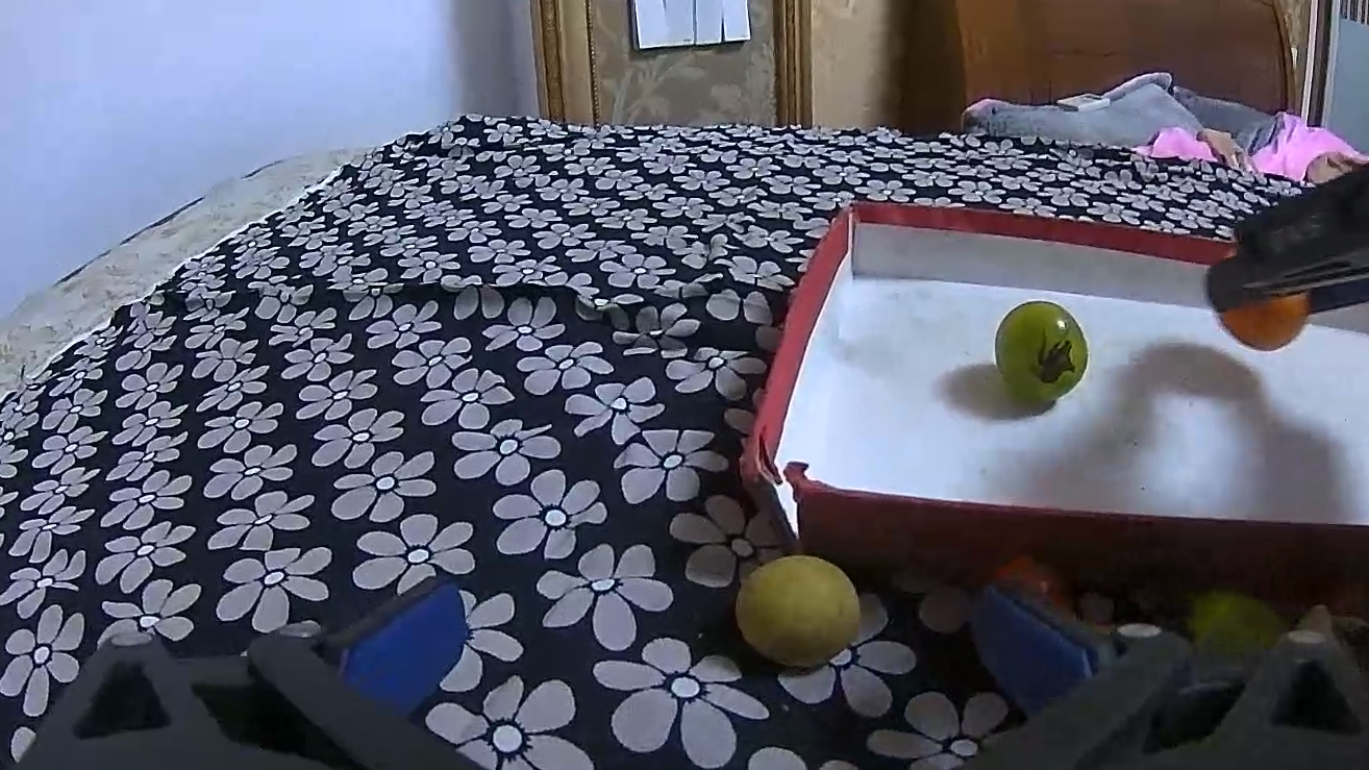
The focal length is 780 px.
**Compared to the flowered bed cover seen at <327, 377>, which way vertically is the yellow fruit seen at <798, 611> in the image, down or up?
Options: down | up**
down

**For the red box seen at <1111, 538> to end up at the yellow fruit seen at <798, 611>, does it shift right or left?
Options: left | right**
left

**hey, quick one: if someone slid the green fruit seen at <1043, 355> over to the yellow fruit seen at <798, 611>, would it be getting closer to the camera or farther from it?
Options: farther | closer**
closer

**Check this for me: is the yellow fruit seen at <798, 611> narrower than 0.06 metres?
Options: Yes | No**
Yes

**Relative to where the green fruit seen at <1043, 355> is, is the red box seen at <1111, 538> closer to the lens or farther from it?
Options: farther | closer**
closer

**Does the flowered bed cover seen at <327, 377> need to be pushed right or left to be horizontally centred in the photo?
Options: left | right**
right

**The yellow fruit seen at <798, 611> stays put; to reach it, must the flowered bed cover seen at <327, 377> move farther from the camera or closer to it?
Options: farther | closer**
closer

